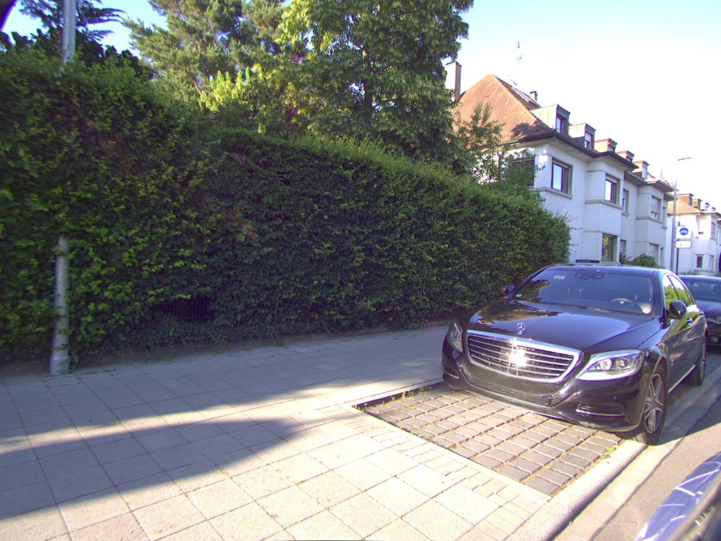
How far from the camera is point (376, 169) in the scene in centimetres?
734

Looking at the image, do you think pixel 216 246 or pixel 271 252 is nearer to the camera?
pixel 216 246

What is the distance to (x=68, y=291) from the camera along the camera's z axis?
4.44m

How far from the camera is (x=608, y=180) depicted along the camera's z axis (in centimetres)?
2368

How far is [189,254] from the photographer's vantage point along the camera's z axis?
5.43 metres

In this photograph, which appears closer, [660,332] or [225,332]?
[660,332]

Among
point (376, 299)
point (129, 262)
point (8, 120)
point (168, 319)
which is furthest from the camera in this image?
point (376, 299)

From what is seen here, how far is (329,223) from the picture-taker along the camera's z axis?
680cm

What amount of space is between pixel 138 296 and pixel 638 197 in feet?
107

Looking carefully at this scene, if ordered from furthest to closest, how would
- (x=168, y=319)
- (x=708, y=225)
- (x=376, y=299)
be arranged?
(x=708, y=225), (x=376, y=299), (x=168, y=319)

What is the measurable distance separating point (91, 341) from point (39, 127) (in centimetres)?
216

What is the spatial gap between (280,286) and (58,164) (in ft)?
10.2

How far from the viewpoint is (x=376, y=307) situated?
26.1 ft

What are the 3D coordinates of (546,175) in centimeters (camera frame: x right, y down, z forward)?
(822, -408, 2042)

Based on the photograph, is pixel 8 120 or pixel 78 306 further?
pixel 78 306

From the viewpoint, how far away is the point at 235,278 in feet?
20.2

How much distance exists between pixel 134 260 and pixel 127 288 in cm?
32

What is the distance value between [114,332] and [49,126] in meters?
2.19

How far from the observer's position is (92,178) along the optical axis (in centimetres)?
456

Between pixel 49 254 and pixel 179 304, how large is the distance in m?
1.82

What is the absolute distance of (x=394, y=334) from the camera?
7.88 meters

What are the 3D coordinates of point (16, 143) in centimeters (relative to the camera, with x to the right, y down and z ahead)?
(-328, -116, 404)

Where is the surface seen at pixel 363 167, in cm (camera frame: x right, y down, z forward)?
(4, -160, 724)
